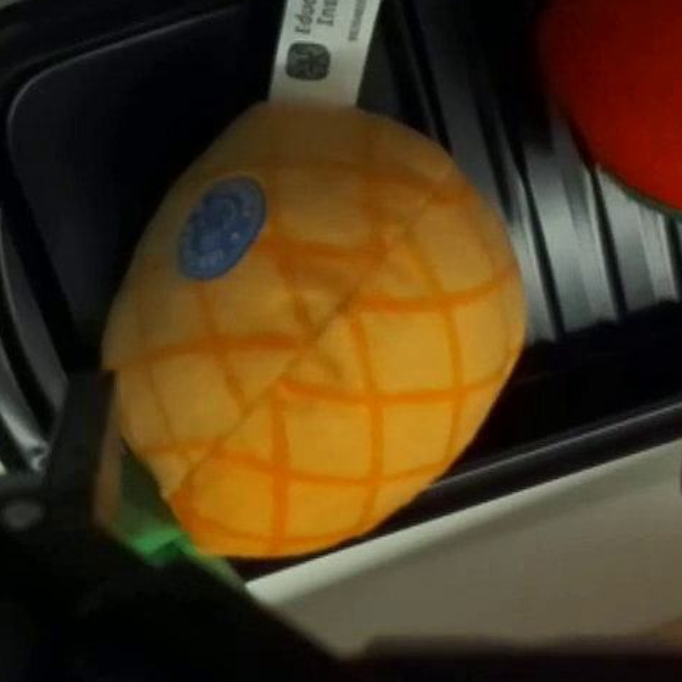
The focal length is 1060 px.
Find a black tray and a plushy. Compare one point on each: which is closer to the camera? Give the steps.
Black tray: pixel (97, 81), depth ≈ 25.6 cm
Plushy: pixel (314, 321), depth ≈ 20.5 cm
Comparison: 20.5 < 25.6
Closer to the camera: plushy
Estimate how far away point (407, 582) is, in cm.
31.4
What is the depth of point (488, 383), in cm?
22.0
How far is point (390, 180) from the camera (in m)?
0.212
